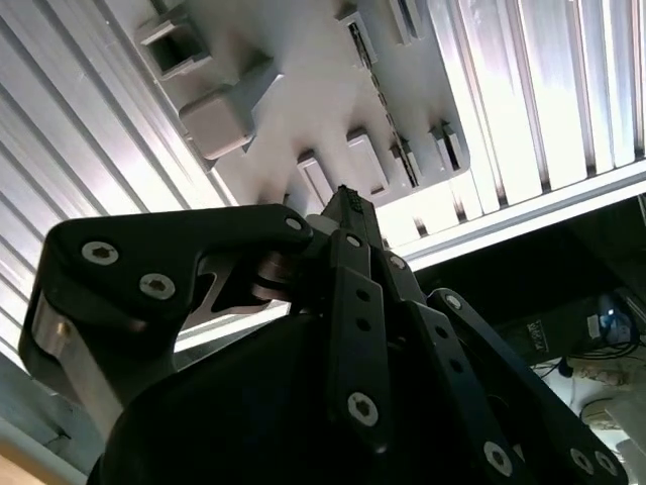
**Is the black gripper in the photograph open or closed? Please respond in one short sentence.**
The gripper appears to be closed, as its fingers come together near the tip.

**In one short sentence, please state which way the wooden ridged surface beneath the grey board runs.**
The ridged surface appears to be metal rather than wood, and its ridges run diagonally in the photograph.

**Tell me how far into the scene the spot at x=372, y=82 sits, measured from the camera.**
12.4 inches.

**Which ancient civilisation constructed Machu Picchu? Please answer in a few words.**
The Inca civilisation

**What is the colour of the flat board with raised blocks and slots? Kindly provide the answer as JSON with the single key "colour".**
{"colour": "grey"}

